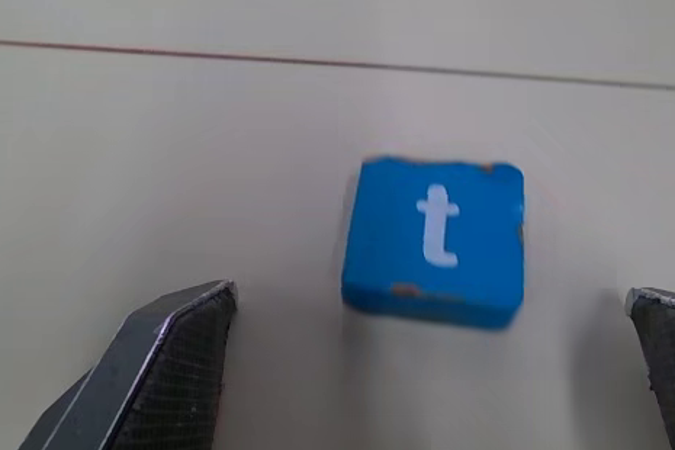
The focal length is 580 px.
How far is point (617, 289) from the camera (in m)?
0.108
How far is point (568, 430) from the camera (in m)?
0.094
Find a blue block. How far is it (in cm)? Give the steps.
Location: (433, 253)
Opposite edges: (349, 238), (523, 247)
Apparent size = sqrt((523 - 349)^2 + (247 - 238)^2) = 174 px
Actual size: about 3.1 cm
Distance = focal length * actual size / apparent size = 580 * 3.1 / 174 = 10.3 cm
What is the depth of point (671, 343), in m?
0.084
